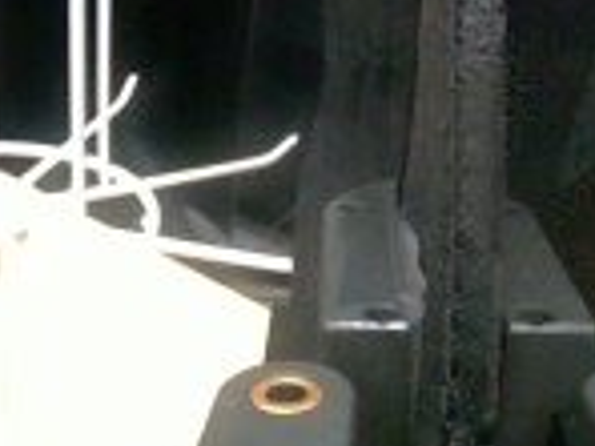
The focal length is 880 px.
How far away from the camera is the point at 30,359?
54.0cm

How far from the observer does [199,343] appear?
574 mm

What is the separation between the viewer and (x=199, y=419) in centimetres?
50.6

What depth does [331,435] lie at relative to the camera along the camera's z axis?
67 millimetres

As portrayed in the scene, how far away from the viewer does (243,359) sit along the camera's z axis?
56.3 cm

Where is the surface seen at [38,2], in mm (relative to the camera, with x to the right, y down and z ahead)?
(-452, -387, 1544)

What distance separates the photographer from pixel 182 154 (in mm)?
1912

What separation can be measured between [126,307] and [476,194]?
54.8cm

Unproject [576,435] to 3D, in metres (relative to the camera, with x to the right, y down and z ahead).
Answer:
(0.023, 0.018, 0.072)

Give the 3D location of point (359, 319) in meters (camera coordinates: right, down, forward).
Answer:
(0.006, 0.009, 0.081)

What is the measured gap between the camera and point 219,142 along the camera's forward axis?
6.376 ft

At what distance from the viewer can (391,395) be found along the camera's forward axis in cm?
8.1

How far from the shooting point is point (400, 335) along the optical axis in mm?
80
